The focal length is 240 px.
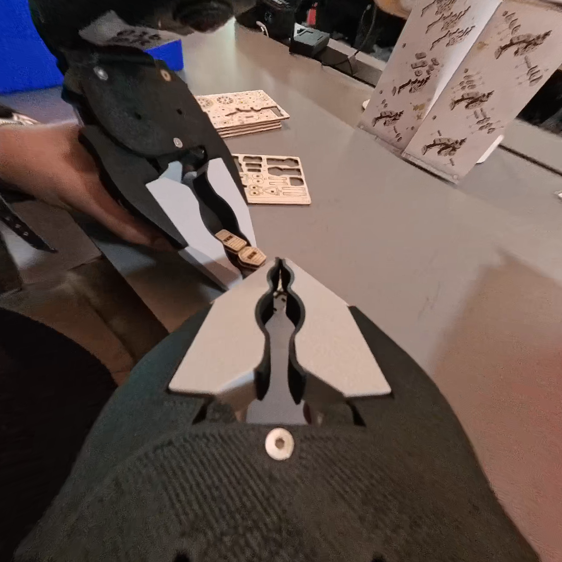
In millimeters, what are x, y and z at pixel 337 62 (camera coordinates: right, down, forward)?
(129, -502, 541)

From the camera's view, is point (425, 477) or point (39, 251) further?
point (39, 251)

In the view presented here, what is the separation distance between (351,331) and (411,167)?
356mm

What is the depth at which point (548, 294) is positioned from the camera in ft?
0.792

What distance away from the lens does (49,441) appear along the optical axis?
0.131 m

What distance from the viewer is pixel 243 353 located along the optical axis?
0.244ft

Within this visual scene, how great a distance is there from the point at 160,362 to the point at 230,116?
0.367 m

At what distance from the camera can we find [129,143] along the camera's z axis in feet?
0.410

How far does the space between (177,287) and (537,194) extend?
497 millimetres

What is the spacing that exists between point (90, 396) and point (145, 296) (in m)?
0.081

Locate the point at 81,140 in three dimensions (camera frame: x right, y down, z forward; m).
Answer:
(-0.101, -0.071, 0.119)

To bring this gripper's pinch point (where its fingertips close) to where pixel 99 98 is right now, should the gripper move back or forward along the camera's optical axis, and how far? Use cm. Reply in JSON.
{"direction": "back", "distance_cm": 3.5}

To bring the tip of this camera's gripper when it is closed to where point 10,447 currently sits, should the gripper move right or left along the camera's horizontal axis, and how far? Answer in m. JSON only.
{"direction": "left", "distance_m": 0.131}

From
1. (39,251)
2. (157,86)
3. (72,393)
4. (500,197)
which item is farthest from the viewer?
(39,251)

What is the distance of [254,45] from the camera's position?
0.530 meters

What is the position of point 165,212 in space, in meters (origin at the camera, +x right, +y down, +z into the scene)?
(-0.068, -0.041, 0.140)

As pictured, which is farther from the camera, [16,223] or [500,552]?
[16,223]

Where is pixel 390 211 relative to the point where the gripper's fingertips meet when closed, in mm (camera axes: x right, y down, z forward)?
(131, -69, 129)

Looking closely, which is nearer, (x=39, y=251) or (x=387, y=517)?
(x=387, y=517)

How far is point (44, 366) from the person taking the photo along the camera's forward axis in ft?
0.556

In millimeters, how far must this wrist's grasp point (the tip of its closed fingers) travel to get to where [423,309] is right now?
147

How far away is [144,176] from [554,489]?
1.043 ft

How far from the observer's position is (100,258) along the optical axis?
31.8cm

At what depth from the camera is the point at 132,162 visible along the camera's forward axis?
0.129 meters

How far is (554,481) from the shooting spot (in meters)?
0.153

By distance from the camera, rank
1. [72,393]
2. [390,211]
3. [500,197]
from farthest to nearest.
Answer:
[500,197] → [390,211] → [72,393]

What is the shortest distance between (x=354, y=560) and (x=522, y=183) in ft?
1.672
